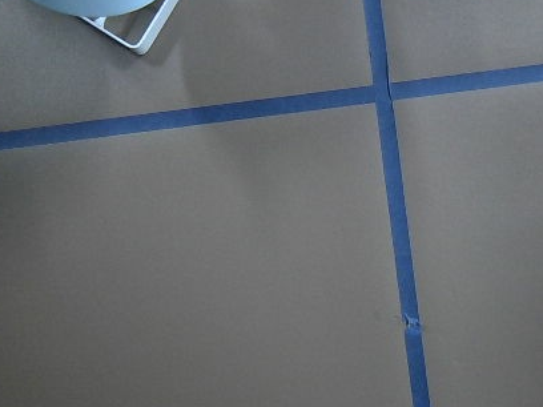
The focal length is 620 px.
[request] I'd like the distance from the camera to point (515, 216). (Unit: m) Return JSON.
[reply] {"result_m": 0.346}
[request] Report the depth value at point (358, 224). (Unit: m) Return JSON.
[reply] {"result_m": 0.352}
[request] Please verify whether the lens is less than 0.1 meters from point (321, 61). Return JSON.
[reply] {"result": false}
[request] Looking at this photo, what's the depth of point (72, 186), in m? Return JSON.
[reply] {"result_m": 0.362}
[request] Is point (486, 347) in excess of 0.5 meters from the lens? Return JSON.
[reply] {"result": false}
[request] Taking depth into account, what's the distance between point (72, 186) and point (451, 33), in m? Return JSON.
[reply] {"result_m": 0.232}
